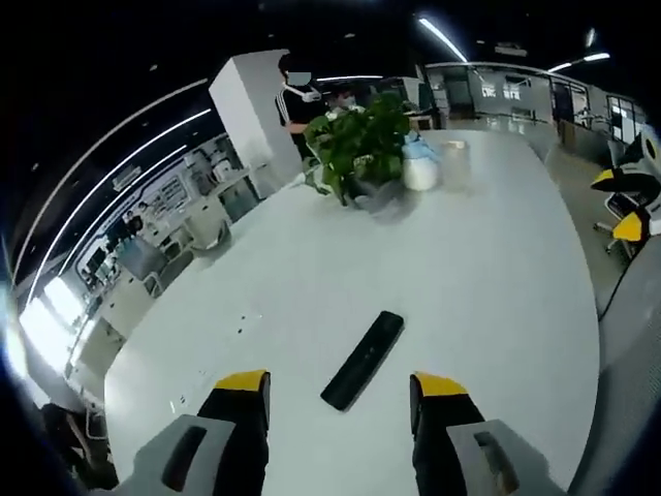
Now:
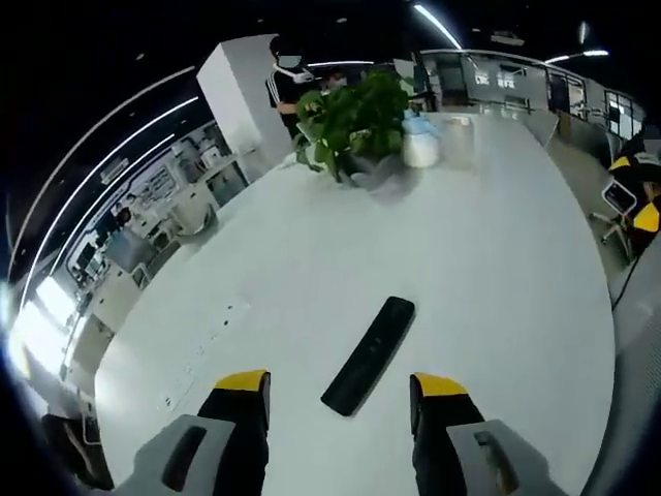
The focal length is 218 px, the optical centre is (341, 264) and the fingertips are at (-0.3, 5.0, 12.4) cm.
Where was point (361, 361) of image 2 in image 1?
[357, 362]
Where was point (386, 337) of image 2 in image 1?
[378, 346]
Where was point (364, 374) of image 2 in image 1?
[360, 373]
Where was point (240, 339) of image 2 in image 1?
[251, 346]
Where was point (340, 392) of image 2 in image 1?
[340, 388]
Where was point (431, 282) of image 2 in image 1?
[420, 299]
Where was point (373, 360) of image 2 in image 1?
[366, 364]
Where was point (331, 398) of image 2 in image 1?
[330, 394]
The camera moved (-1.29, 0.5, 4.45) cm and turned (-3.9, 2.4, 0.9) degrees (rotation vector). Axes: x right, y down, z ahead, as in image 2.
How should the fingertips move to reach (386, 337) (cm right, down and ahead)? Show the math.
Same point in image 1: (378, 346)
Lens distortion: small
Without the rotation = (378, 346) rotated by (3.9, -2.4, -0.9) degrees = (369, 329)
Disparity in x = 369 − 386 = -17 px
Pixels from centre = 369 − 341 = 28 px
Depth = (focal length × move right − pixels from centre × move ahead) / disparity = (218 × (-1.29) − 28 × 4.45) / (-17) = (-281.22 − 124.6) / (-17) = -405.82 / (-17) = 23.9 cm
Right of the camera ≈ 5.2 cm
Down from the camera ≈ 8.4 cm
Offset = (right, down, depth) − fingertips = (5.2, 8.4, 23.9) − (-0.3, 5.0, 12.4) = (5.5, 3.4, 11.5) cm
Would closing now pinch that exact spot? no
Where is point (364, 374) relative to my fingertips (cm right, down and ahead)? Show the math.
Same point in image 1: (360, 373)
Lens distortion: too large to triangulate
Depth ≈ 21.2 cm
Right of the camera ≈ 2.4 cm
Down from the camera ≈ 11.7 cm
Offset = (right, down, depth) − fingertips = (2.4, 11.7, 21.2) − (-0.3, 5.0, 12.4) = (2.7, 6.7, 8.8) cm
Would closing now pinch that exact spot? no
